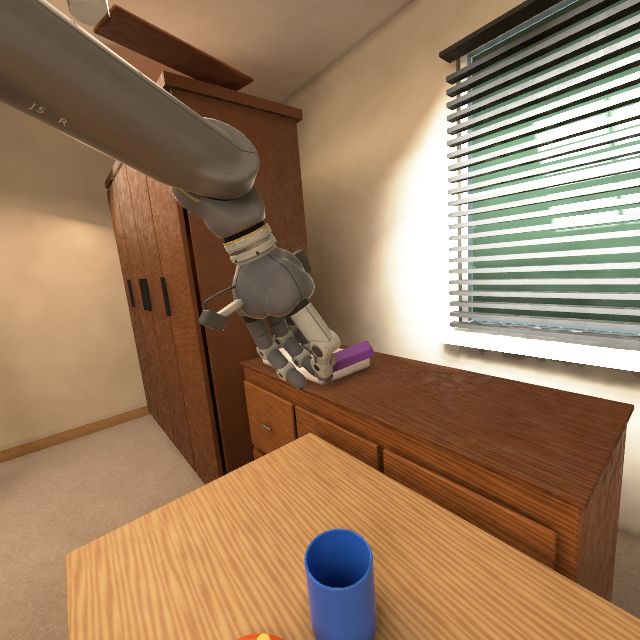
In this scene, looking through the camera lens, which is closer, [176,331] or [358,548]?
[358,548]

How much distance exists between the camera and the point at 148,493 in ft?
6.625

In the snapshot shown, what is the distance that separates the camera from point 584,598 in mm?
538

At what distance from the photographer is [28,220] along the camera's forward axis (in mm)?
2522

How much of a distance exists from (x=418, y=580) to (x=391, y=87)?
237.4 cm

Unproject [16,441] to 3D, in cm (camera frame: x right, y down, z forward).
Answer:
(-242.5, 97.1, 258.3)

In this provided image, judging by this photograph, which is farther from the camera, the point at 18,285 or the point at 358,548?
the point at 18,285

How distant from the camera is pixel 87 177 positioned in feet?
8.967

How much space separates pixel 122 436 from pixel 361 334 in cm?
222.3

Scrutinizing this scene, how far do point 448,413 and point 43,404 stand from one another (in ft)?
10.508

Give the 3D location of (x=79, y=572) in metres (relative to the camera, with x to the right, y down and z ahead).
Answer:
(-0.497, 0.521, 0.668)

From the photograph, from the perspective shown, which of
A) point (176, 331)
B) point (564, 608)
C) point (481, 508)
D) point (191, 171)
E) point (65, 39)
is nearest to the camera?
point (65, 39)

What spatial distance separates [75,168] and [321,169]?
204.0cm

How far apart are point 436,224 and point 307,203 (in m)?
1.255

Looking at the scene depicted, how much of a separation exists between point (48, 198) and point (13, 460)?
209.1 cm

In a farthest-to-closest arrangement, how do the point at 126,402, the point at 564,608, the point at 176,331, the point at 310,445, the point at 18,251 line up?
the point at 126,402 → the point at 18,251 → the point at 176,331 → the point at 310,445 → the point at 564,608

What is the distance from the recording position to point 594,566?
741mm

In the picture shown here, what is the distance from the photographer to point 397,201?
2.095 m

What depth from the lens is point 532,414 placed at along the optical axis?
0.885 meters

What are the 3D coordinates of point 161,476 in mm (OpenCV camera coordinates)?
(-1068, 1055, 2179)

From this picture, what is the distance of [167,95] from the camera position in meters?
0.278

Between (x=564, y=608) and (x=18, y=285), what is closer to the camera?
(x=564, y=608)

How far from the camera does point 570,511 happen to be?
602 millimetres
